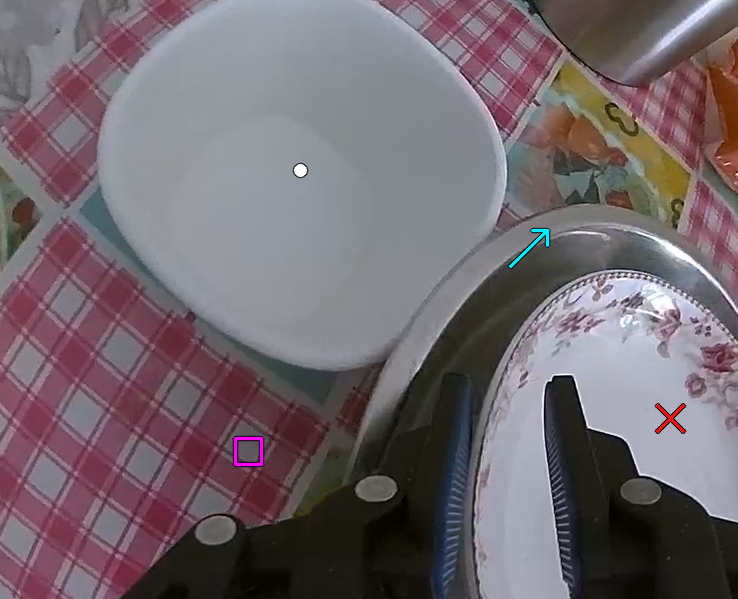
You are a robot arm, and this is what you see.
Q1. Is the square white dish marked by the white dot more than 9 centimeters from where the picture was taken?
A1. yep

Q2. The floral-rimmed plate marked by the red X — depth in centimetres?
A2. around 18.6 centimeters

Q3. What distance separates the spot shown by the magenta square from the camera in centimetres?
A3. around 17.2 centimeters

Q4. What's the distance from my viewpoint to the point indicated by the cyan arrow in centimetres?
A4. around 15.4 centimeters

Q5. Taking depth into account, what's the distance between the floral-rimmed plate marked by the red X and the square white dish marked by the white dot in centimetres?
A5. around 17.8 centimeters

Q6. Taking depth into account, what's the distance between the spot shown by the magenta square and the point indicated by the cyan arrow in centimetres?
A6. around 12.3 centimeters

